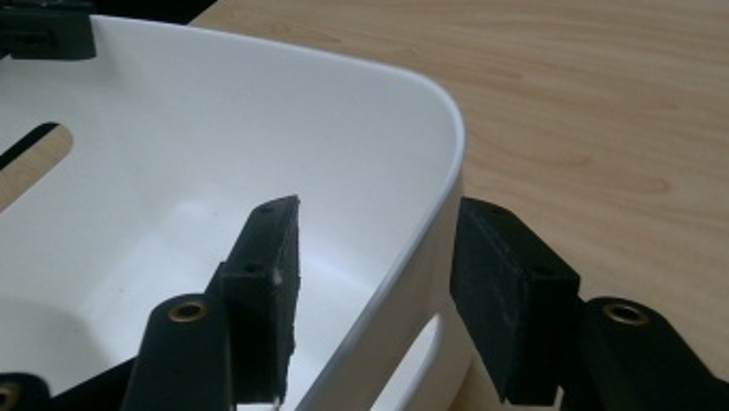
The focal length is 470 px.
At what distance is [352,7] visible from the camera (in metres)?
0.479

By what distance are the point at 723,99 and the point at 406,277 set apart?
0.297 m

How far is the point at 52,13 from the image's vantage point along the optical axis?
224 mm

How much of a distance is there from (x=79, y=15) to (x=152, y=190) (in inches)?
4.33

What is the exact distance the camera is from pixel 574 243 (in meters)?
0.255

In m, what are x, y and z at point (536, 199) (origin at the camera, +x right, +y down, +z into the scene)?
(0.100, -0.004, 0.278)

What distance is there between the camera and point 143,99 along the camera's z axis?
0.852ft

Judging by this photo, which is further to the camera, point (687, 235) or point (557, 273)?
point (687, 235)

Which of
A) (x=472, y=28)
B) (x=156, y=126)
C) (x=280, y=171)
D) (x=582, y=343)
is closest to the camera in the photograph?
(x=582, y=343)

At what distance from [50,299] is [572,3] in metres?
0.439

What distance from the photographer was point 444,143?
14.4cm

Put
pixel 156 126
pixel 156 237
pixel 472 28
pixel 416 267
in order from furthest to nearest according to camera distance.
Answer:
pixel 472 28
pixel 156 237
pixel 156 126
pixel 416 267

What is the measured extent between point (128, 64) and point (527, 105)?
0.254 m

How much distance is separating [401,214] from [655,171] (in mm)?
170

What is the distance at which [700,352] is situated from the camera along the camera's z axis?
0.209 metres

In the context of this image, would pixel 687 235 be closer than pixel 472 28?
Yes

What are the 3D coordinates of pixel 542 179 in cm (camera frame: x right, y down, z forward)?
(10.6, -1.5, 28.6)

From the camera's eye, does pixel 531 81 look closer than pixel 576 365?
No

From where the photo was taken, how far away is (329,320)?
23.6 centimetres

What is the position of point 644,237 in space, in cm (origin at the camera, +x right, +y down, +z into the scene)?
(14.4, 1.7, 24.8)

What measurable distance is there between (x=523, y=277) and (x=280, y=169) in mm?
172

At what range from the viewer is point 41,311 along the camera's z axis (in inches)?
10.21

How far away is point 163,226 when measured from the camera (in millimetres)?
297
